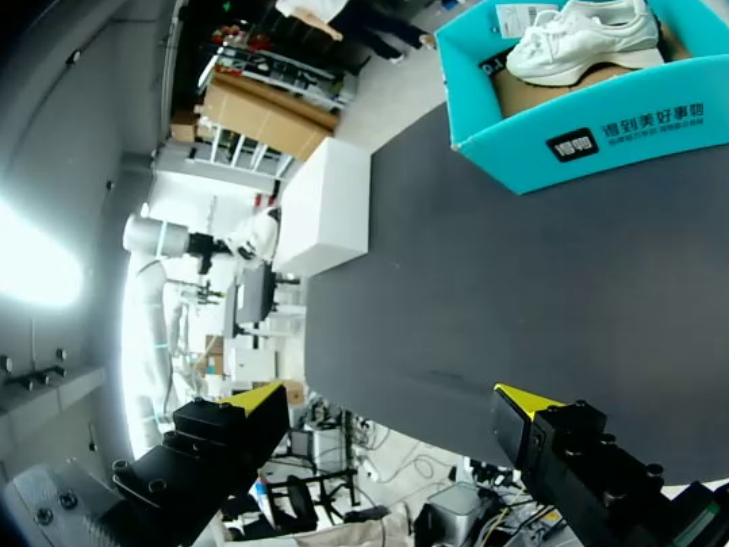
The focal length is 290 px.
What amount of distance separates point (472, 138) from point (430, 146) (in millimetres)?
322

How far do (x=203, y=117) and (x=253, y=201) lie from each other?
2052 millimetres

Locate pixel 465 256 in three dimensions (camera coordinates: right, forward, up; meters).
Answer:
(0.167, 0.453, 0.029)

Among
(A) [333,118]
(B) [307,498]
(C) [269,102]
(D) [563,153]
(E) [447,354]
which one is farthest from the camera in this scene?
(A) [333,118]

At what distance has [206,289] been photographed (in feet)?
5.470

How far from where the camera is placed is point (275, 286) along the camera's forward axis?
180.6 cm

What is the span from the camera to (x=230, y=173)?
4.607 metres

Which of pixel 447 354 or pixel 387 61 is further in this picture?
pixel 387 61

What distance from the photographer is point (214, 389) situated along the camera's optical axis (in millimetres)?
3723

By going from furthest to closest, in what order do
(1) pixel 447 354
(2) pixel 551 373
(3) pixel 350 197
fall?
(3) pixel 350 197 → (1) pixel 447 354 → (2) pixel 551 373

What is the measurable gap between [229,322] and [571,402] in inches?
129.44

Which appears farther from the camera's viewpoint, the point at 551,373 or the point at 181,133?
the point at 181,133

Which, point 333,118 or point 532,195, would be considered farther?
point 333,118

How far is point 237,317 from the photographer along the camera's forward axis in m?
2.540

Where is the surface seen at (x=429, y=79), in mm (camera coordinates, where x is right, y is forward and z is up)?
(470, 1855, 1553)

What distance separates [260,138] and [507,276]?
12.863ft

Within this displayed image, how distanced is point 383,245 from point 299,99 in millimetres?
3316

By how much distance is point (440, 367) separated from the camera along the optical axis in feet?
1.516

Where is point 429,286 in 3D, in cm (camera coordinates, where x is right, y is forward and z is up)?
(11.9, 51.7, -2.3)

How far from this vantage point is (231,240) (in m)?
0.753

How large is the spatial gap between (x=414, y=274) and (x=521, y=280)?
23.1cm

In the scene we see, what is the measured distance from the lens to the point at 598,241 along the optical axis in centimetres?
26.7

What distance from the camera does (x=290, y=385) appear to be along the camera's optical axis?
2896mm
